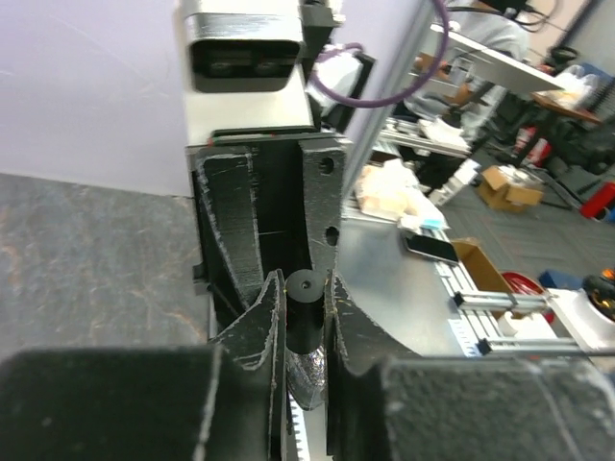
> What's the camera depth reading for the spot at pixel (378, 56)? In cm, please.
69.0 cm
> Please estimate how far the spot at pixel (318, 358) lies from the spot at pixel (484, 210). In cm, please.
313.2 cm
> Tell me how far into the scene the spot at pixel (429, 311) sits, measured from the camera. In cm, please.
75.9 cm
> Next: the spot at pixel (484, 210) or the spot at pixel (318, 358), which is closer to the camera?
the spot at pixel (318, 358)
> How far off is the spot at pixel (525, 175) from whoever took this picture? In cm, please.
317.8 cm
